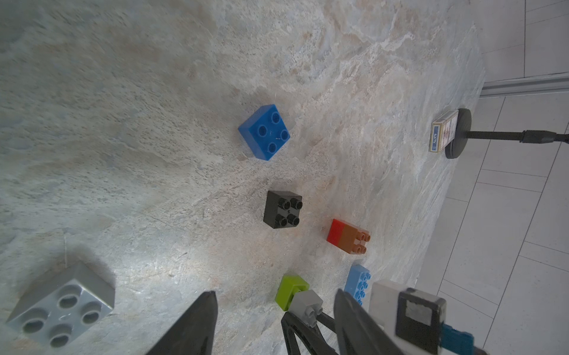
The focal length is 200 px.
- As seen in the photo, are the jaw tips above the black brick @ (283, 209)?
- No
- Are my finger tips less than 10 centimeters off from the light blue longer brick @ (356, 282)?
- No
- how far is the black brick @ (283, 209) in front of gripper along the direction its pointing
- 98 millimeters
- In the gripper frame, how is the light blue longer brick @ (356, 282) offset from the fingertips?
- 132 millimeters to the right, then 190 millimeters down, then 161 millimeters forward
